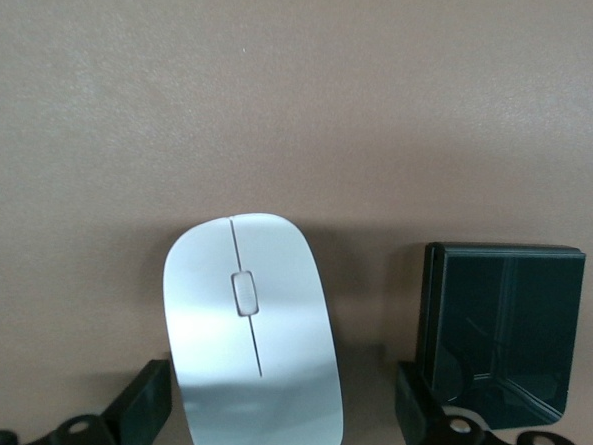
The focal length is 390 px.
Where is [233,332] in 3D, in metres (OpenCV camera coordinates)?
(-0.022, 0.039, 0.138)

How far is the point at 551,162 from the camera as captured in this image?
177 mm

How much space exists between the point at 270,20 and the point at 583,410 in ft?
0.798

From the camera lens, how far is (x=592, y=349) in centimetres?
19.3

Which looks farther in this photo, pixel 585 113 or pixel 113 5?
pixel 585 113

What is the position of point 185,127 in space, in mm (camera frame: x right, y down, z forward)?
(-42, -36, 150)

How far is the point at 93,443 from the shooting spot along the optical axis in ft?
0.330

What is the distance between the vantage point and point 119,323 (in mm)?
154

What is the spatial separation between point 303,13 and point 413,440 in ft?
0.517

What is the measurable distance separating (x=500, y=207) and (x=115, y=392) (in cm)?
18.4

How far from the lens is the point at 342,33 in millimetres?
155

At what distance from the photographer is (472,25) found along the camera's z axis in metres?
0.163

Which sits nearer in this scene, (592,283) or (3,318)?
(3,318)

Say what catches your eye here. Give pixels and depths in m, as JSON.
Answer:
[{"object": "white mouse", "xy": [254, 330], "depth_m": 0.140}]

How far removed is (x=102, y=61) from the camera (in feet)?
0.469

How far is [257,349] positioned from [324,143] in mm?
84

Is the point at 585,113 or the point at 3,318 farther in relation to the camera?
the point at 585,113

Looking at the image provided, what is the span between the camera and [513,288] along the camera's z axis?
0.166 metres
